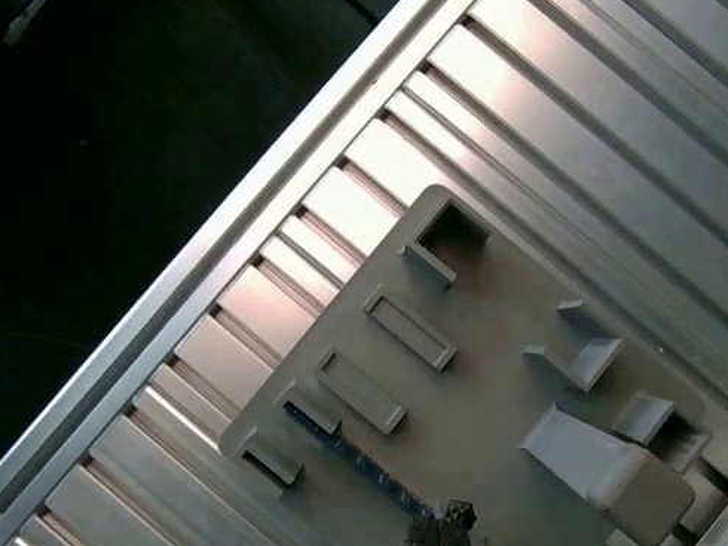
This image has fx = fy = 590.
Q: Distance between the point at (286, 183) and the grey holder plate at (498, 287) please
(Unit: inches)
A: I'd say 5.8 in.
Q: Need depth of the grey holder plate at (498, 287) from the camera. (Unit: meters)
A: It's about 0.351 m away.
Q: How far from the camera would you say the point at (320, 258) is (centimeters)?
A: Around 36.4 cm.
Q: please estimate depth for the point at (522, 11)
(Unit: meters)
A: The camera is 0.373 m from the point at (522, 11).
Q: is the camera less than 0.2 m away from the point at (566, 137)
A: No.
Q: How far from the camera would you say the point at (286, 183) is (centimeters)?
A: It's 37.5 cm away.
